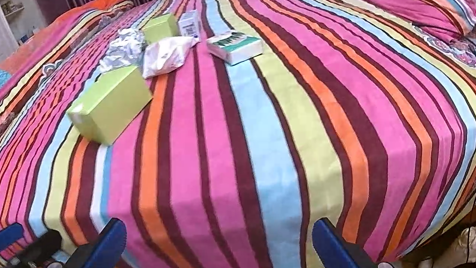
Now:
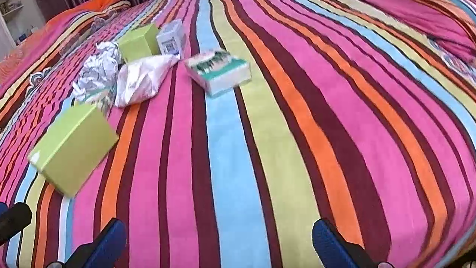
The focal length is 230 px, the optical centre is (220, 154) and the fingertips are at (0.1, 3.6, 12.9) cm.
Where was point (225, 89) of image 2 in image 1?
[242, 60]
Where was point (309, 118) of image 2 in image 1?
[313, 76]
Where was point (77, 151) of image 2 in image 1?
[114, 108]
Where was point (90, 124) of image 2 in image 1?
[128, 85]
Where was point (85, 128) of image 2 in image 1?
[123, 88]
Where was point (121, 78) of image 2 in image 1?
[150, 53]
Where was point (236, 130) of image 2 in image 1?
[256, 84]
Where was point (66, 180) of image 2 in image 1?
[107, 128]
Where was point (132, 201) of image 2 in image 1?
[173, 139]
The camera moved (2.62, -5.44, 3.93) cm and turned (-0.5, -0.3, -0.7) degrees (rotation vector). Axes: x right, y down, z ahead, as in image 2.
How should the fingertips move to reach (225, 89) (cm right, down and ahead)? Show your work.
In image 1: (242, 60)
Lens distortion: too large to triangulate
Estimated depth: about 23.3 cm
Right of the camera: about 0.6 cm
Down from the camera: about -6.8 cm
Offset = (right, down, depth) - fingertips = (0.6, -6.8, 23.3) - (0.1, 3.6, 12.9) = (0.5, -10.4, 10.4) cm
Would closing now pinch that exact spot? no
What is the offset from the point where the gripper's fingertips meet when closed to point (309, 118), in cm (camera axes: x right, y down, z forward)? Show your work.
In image 1: (313, 76)
Lens distortion: too large to triangulate
Estimated depth: about 18.2 cm
Right of the camera: about 7.6 cm
Down from the camera: about -3.0 cm
Offset = (right, down, depth) - fingertips = (7.6, -3.0, 18.2) - (0.1, 3.6, 12.9) = (7.5, -6.6, 5.3) cm
Would closing now pinch that exact spot? no
